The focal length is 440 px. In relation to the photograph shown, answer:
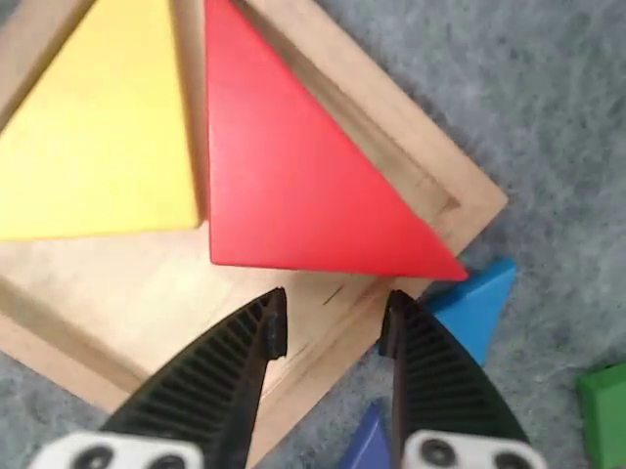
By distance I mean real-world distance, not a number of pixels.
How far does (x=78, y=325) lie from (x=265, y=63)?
3.58 inches

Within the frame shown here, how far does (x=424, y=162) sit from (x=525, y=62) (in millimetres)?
43

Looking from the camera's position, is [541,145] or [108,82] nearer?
[108,82]

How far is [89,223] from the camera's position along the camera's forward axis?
0.117 m

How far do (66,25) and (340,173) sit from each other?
7.6cm

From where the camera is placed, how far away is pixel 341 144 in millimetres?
113

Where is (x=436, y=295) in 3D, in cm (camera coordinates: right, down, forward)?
(3.7, 2.0, 14.3)

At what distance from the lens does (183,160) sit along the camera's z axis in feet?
0.379

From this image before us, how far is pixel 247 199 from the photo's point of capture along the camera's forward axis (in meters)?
0.115

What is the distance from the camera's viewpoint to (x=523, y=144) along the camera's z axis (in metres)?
0.134

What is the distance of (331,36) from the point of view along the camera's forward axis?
4.35 inches

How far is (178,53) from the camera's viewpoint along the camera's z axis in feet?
0.373

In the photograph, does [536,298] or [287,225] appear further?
[536,298]

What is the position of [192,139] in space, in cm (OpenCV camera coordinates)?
(-3.5, -2.6, 11.9)

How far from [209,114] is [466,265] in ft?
0.295

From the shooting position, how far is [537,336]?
15.2 cm

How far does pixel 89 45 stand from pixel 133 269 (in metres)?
0.060

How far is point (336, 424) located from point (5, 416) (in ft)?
0.355

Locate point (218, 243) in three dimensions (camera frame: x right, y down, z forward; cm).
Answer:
(-2.7, 0.2, 11.8)

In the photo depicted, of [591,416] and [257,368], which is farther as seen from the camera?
[591,416]

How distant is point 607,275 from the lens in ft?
0.487
